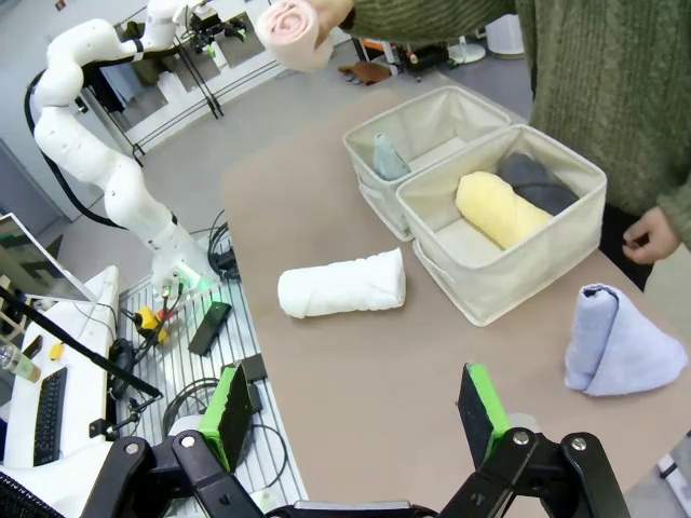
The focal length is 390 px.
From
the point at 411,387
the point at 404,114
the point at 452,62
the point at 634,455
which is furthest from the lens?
the point at 452,62

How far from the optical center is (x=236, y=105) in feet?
12.404

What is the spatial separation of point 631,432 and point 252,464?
0.672 meters

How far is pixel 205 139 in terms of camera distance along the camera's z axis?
3.500 metres

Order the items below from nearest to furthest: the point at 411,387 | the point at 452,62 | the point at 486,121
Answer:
the point at 411,387 → the point at 486,121 → the point at 452,62

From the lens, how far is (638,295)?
50.0 cm

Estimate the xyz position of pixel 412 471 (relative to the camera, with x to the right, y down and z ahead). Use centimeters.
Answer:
(9.0, 27.5, 47.5)

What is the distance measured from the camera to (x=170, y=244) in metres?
0.978

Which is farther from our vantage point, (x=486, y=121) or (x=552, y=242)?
(x=486, y=121)

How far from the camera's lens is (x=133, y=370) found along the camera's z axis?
3.039 ft

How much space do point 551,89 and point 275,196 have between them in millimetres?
677

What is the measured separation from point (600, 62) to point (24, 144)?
4.607 m

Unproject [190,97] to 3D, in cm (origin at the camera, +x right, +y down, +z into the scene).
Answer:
(-166.1, -181.3, 367.1)

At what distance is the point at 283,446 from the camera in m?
0.706

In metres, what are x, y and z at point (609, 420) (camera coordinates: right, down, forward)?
(0.355, 0.206, 0.415)

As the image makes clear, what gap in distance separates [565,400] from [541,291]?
0.184 meters

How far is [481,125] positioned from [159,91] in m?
3.874

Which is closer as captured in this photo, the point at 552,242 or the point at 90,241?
the point at 552,242

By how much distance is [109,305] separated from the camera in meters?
1.070

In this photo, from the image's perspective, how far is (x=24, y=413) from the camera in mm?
896

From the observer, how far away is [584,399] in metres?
0.447

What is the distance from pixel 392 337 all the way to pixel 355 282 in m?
0.106

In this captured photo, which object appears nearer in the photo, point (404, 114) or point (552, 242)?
point (552, 242)
